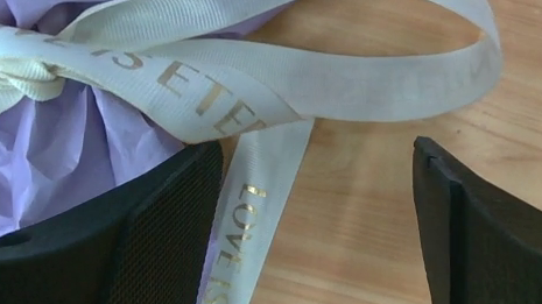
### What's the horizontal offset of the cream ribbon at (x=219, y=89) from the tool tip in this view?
left 0.021 m

